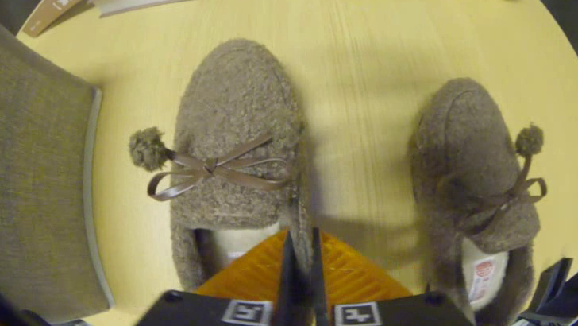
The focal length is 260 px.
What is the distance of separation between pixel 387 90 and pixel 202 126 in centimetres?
14.8

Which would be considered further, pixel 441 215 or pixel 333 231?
pixel 333 231

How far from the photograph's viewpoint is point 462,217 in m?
0.119

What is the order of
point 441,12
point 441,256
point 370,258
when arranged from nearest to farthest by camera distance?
point 441,256 < point 370,258 < point 441,12

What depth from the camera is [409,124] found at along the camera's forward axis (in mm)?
189

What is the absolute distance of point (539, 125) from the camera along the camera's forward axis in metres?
0.176

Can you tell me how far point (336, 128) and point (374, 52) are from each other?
91 mm

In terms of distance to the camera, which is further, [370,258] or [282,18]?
[282,18]

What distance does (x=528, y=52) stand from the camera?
19.2 centimetres

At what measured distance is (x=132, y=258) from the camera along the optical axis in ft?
0.602

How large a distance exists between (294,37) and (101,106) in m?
0.212

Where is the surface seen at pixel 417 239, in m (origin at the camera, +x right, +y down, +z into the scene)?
(0.094, 0.069, 0.172)

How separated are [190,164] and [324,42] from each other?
16.8 centimetres

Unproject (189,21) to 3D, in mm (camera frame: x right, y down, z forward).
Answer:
(-112, -167, 224)

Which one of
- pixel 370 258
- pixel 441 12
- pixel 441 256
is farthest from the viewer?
pixel 441 12

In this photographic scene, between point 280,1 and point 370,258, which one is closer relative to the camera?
point 370,258

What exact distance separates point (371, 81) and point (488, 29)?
194 millimetres

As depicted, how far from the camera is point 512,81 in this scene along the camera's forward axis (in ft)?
0.614

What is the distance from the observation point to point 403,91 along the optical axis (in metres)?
0.194

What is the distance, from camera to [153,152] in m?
0.116

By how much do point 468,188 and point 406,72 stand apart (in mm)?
132

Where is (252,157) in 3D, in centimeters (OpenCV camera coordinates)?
(-1.9, -0.3, 13.1)

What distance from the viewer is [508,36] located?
197 millimetres
